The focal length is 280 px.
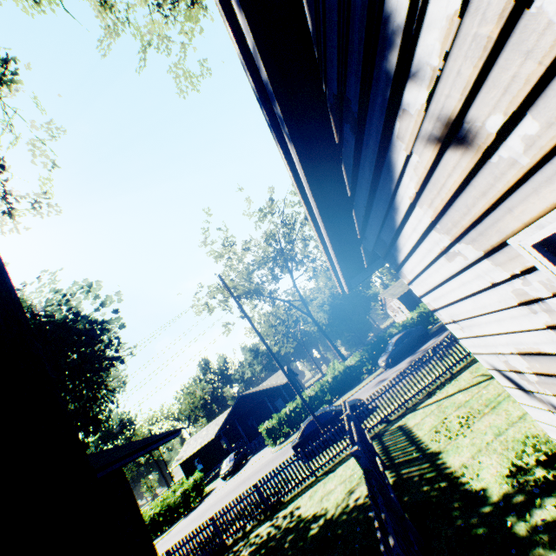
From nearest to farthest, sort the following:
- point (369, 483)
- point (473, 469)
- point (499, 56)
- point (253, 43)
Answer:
point (499, 56), point (253, 43), point (369, 483), point (473, 469)

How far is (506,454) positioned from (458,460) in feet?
3.96

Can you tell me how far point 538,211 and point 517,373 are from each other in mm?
2190

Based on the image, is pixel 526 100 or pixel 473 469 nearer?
pixel 526 100

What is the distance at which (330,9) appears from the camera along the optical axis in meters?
1.92

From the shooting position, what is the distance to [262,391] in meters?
37.3

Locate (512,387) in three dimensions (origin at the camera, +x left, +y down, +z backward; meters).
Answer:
(-2.73, 1.28, -3.25)

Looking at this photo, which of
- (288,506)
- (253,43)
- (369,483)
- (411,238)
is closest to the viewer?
(253,43)

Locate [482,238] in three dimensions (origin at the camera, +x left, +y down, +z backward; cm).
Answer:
(-154, -30, -209)

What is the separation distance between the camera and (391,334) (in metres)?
28.0

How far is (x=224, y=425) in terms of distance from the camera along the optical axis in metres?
37.1

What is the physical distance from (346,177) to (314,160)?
0.55m

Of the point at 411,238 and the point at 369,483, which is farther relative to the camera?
the point at 369,483

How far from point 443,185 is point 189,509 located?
36898 millimetres

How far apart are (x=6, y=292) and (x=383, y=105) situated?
3.89 meters

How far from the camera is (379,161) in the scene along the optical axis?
8.48ft

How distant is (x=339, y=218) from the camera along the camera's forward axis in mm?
3879

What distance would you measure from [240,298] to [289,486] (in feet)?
33.6

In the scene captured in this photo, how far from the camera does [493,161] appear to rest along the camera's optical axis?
1.62 m

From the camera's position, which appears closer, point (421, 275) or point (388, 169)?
point (388, 169)

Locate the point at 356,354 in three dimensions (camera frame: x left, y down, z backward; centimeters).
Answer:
(-813, 786, -2875)

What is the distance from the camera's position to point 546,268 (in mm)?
1766

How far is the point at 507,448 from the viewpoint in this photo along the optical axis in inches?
236
